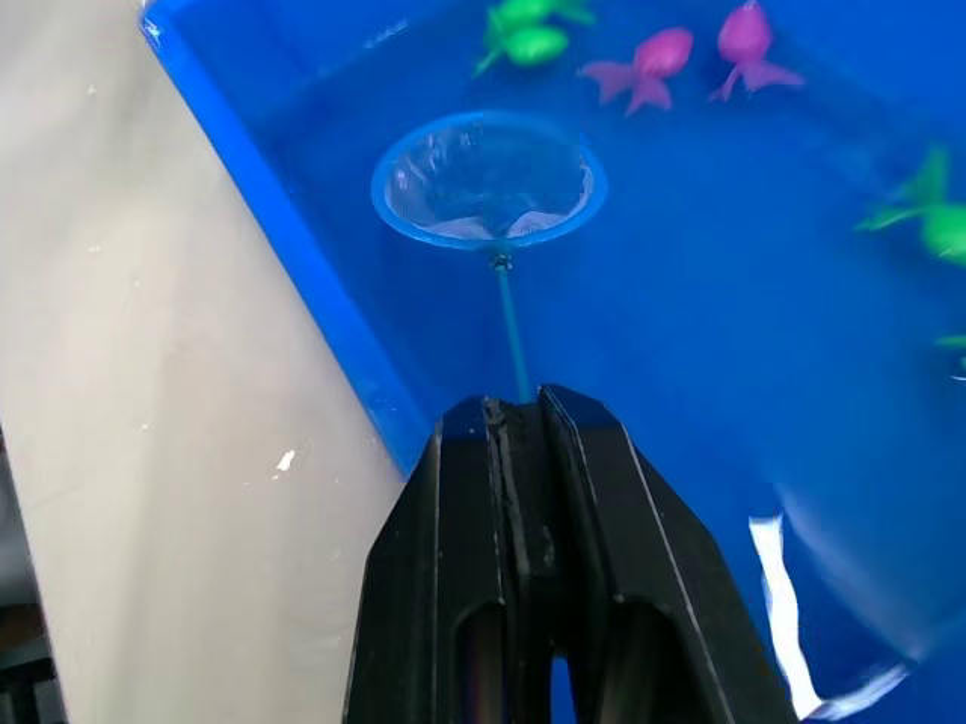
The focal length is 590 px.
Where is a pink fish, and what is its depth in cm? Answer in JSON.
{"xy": [661, 53], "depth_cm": 21.7}
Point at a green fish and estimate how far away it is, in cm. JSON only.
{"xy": [532, 46], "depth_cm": 22.9}
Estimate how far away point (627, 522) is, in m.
0.061
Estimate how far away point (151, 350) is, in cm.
24.1
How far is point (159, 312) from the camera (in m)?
0.248
